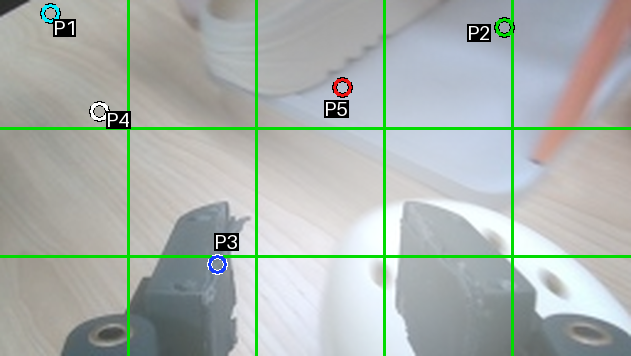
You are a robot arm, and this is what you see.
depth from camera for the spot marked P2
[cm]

35.1

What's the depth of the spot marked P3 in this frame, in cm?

8.0

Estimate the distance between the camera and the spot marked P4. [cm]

37.7

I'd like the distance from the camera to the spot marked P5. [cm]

33.4

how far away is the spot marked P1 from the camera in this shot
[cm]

50.4

